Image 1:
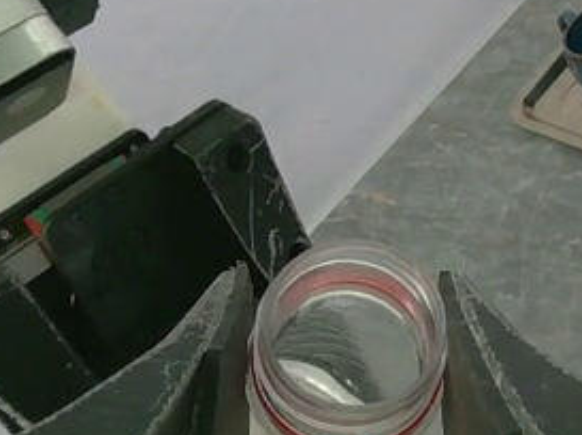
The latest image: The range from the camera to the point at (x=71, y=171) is 22.7 cm.
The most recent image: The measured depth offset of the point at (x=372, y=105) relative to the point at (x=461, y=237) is 19.3 cm.
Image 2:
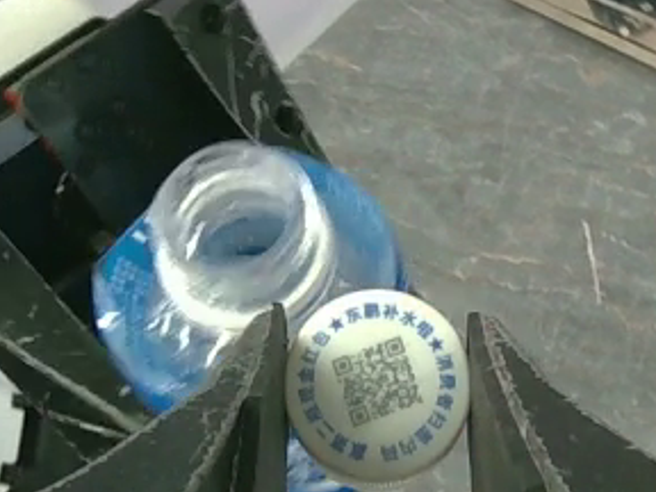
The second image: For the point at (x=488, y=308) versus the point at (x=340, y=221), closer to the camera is the point at (x=340, y=221).
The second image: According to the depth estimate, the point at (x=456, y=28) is 79.3 cm from the camera.
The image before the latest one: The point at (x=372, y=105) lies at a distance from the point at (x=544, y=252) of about 33.0 cm.
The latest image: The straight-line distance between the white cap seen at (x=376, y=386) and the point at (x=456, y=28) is 71.1 cm.
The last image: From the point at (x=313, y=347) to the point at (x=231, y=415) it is 2.9 cm.
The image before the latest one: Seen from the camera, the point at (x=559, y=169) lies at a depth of 74.2 cm.
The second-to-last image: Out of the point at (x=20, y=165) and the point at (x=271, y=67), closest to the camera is the point at (x=20, y=165).
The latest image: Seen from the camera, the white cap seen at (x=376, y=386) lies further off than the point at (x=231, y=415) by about 2.4 cm.
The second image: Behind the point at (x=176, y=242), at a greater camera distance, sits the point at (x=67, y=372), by 5.1 cm.
